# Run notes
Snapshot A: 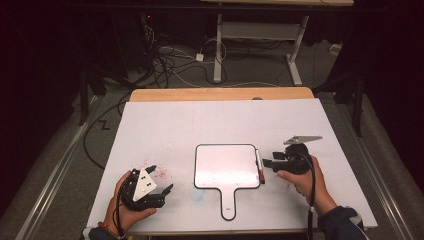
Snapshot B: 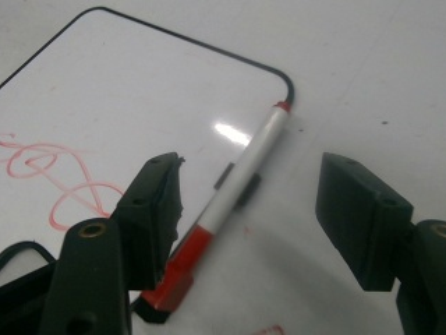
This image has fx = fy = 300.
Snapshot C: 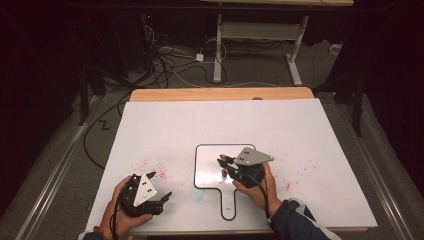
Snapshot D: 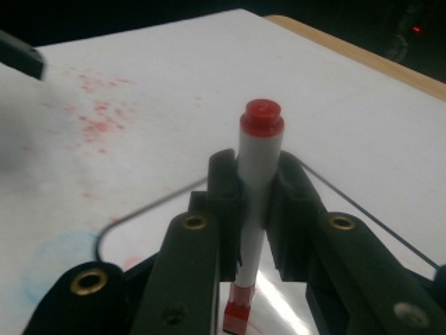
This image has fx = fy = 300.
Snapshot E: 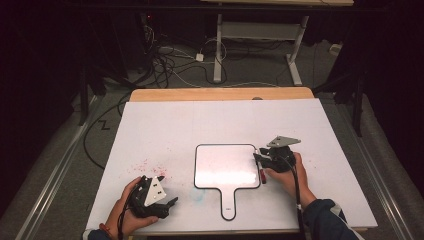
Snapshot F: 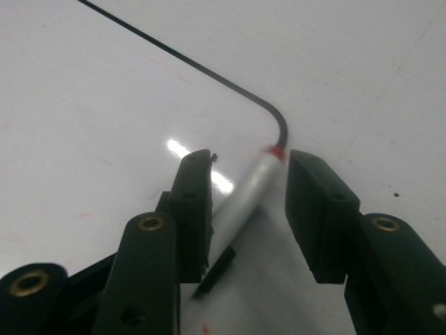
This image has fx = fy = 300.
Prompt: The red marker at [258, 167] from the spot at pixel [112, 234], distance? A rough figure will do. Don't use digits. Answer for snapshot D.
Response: Thirteen centimetres

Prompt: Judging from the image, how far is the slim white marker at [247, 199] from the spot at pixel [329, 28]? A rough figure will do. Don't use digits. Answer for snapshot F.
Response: Thirteen centimetres

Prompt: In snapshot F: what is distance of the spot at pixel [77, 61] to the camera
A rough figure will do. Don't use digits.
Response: Sixteen centimetres

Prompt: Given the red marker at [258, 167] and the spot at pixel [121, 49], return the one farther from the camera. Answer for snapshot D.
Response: The spot at pixel [121, 49]

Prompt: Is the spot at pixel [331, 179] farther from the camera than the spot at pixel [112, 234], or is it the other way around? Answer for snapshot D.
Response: The spot at pixel [331, 179]

